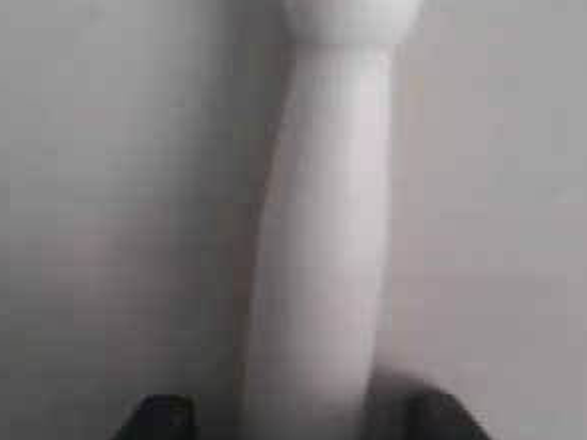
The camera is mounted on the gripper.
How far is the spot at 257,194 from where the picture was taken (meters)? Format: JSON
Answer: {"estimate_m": 0.117}
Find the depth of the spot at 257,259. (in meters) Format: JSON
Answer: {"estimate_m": 0.111}
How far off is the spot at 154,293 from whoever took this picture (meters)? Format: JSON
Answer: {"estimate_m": 0.122}
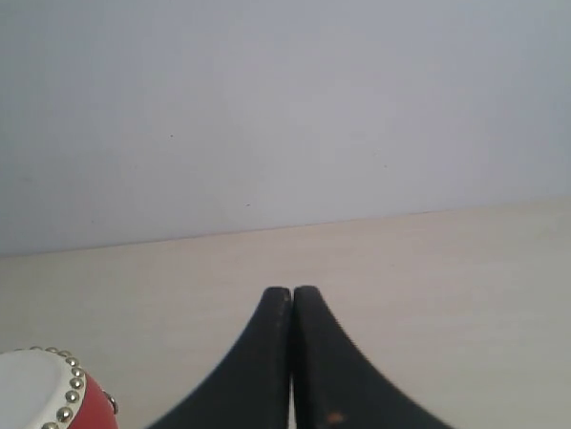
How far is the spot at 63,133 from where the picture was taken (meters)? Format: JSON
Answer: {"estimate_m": 0.636}
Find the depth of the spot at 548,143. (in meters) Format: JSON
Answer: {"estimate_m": 0.632}
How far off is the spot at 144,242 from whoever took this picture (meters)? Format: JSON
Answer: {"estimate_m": 0.717}
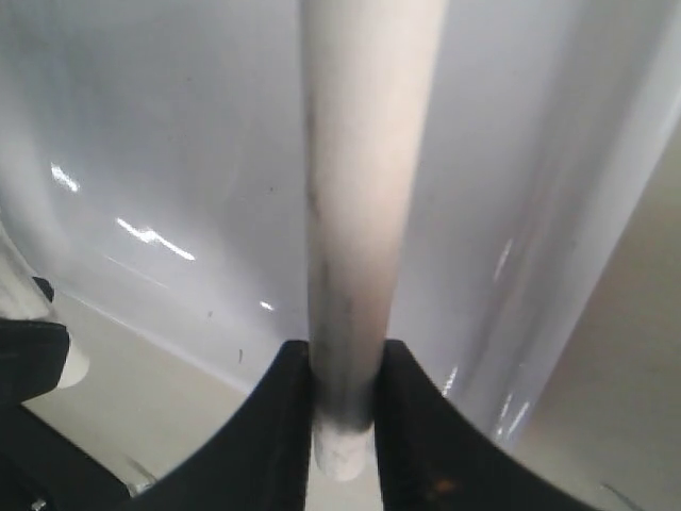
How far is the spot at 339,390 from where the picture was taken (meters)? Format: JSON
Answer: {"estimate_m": 0.102}
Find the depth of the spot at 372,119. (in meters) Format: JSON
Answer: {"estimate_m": 0.062}
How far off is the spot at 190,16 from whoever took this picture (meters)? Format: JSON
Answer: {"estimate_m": 0.127}
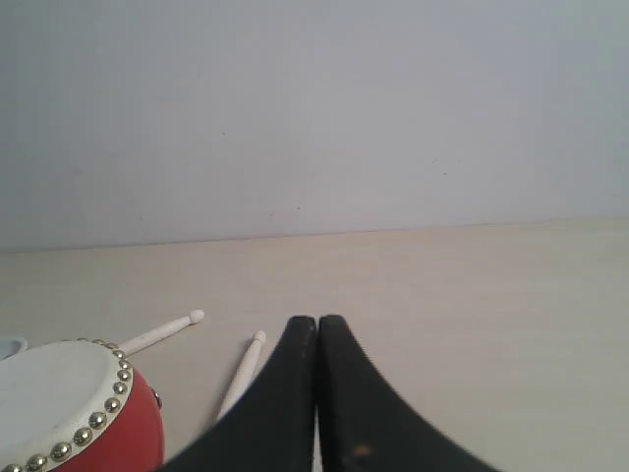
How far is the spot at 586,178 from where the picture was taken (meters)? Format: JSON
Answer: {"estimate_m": 0.630}
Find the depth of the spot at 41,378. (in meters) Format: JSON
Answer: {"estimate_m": 0.299}
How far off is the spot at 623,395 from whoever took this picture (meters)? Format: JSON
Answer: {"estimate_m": 0.372}
